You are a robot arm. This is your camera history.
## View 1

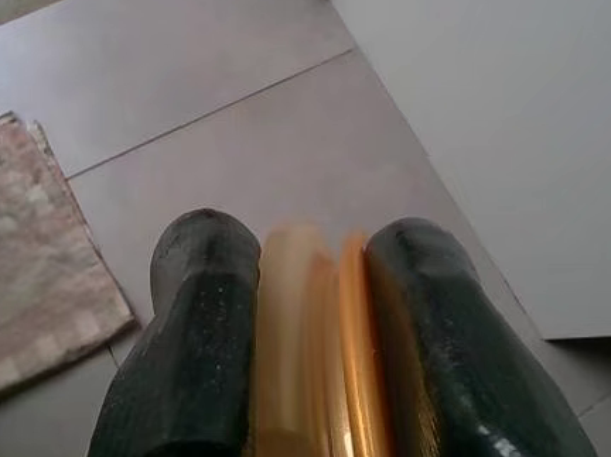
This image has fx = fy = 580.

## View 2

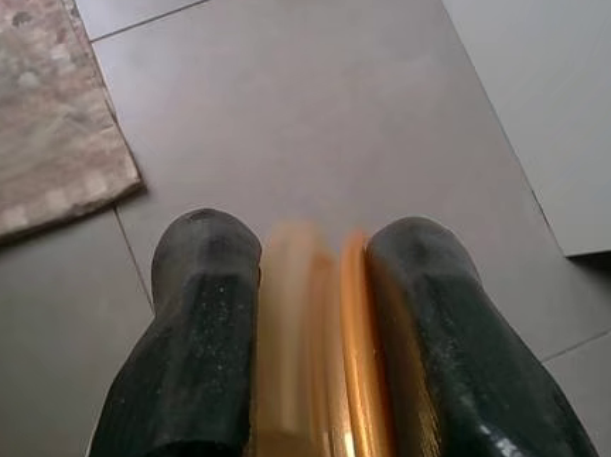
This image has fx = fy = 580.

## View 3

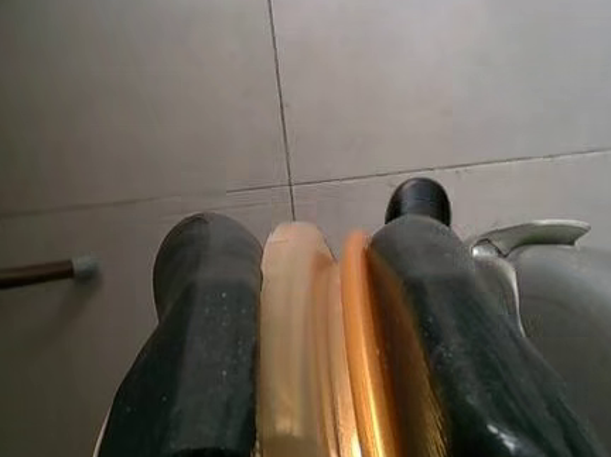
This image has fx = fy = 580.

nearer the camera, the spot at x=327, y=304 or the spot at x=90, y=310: spot at x=327, y=304
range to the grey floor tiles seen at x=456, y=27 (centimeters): 63.1
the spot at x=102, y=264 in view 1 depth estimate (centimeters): 71.1
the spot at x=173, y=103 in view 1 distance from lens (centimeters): 78.9
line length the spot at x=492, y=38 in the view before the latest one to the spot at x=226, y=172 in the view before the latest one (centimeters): 36.3
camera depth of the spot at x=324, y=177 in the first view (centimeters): 80.3
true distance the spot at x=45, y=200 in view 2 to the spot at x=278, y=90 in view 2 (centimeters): 32.6
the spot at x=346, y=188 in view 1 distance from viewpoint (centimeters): 80.4
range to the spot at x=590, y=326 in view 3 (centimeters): 21.0
